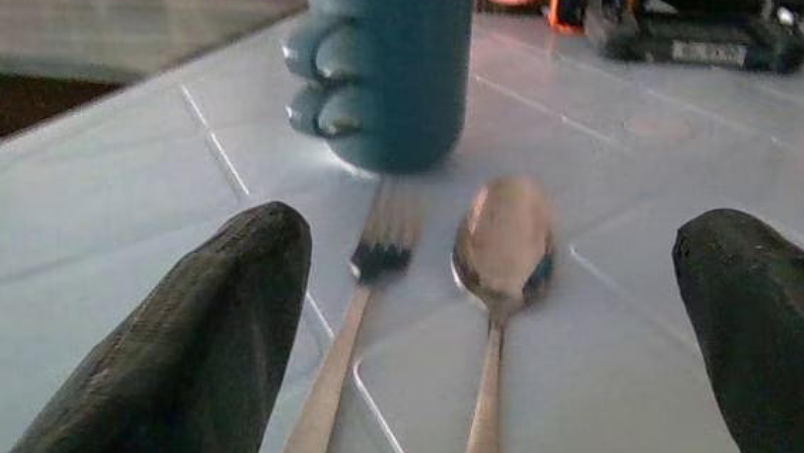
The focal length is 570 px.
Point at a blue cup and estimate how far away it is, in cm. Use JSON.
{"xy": [379, 47], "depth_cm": 24.9}
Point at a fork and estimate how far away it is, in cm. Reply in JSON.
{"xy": [389, 236], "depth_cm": 23.9}
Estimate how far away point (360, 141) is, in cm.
27.9
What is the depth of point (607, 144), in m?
0.349
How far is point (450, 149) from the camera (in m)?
0.296
